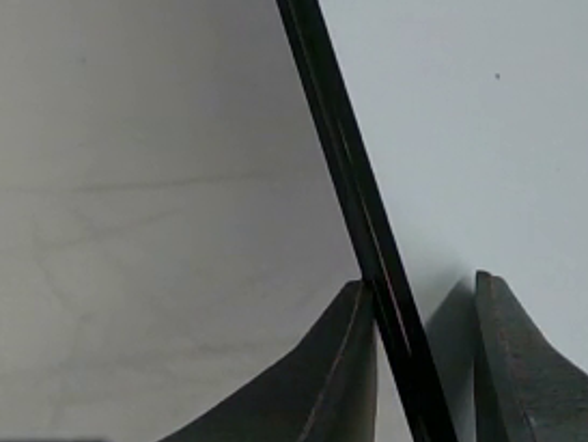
Prompt: please estimate depth for pixel <442, 346>
Use cm.
Response: 15 centimetres

Prompt: How far apart, point to point, are pixel <442, 346> and pixel <319, 427>, in cm?
Response: 7 centimetres

Prompt: Estimate the camera's range to pixel <304, 143>. Use cm.
Response: 34 centimetres

Prompt: Depth of pixel <298, 16> from the viewer, in cm?
Response: 16 centimetres

Prompt: Farther one, pixel <190, 22> or pixel <319, 427>?
Response: pixel <190, 22>

Prompt: How far back from the lens is pixel <52, 384>, in cm?
Response: 33 centimetres

